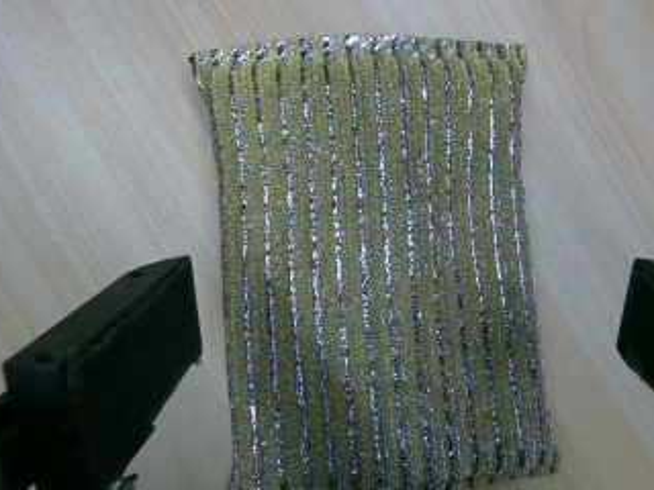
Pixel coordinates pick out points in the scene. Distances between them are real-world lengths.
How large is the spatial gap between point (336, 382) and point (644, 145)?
123mm

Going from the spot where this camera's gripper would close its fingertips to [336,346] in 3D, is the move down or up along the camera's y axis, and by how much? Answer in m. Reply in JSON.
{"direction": "down", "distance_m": 0.023}

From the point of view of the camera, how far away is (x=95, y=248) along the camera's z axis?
0.452 feet

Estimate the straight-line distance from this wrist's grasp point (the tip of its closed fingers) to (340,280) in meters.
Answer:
0.025

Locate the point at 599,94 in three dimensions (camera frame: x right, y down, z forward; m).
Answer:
(0.088, -0.049, 0.135)

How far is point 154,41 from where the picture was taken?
140 millimetres

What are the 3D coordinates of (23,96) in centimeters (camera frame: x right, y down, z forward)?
(-9.0, -4.4, 14.0)

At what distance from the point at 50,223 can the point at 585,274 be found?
0.536 ft

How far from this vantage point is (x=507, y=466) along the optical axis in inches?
4.93

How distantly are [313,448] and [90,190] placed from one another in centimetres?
10.0

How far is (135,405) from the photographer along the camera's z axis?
0.244 feet

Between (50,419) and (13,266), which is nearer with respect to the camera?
(50,419)

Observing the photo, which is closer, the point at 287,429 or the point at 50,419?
the point at 50,419

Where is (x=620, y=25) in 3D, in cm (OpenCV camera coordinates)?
(9.6, -7.2, 13.5)

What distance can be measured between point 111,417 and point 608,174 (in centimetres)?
14.6

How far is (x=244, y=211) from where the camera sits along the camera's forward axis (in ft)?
0.434

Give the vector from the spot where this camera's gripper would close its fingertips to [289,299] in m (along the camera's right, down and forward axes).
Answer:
(-0.030, 0.009, 0.019)

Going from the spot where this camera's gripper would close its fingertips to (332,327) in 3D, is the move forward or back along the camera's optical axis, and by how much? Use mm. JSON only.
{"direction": "forward", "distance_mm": 18}

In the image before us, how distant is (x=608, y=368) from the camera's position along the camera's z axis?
0.131m

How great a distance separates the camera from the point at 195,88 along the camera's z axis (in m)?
0.139

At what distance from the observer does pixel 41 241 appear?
0.138m

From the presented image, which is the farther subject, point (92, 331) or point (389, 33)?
point (389, 33)

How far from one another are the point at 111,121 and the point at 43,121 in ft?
0.064

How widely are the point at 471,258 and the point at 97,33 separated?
13.2 cm

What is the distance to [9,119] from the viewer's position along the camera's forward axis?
14.0 cm
